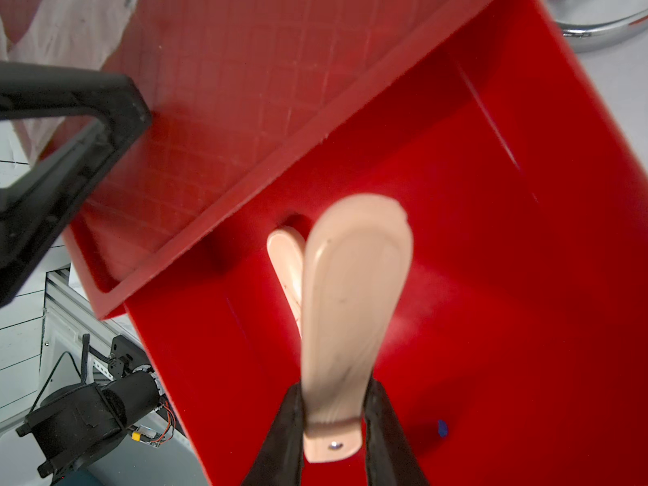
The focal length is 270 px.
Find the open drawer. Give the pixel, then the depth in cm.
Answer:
[546, 294], 11.2 cm

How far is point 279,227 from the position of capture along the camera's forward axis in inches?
6.12

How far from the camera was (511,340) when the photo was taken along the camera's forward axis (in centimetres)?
11.9

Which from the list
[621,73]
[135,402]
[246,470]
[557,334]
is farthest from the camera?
[135,402]

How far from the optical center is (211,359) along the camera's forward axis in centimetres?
15.2

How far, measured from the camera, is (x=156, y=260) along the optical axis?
0.106m

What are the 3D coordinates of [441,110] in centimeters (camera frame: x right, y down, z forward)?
(5.4, -5.6, 12.2)

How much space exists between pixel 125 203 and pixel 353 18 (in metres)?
0.105

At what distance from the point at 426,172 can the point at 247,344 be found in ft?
0.465

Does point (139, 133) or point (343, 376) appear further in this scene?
point (139, 133)

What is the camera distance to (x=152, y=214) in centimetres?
10.9

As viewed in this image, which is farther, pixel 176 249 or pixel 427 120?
pixel 427 120

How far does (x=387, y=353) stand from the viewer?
0.142 meters

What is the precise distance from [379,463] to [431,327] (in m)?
0.079

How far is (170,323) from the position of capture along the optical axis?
142mm

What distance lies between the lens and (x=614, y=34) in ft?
0.651

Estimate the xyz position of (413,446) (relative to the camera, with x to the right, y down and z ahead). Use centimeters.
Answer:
(2.2, 4.6, 6.5)

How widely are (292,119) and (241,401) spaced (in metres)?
0.141
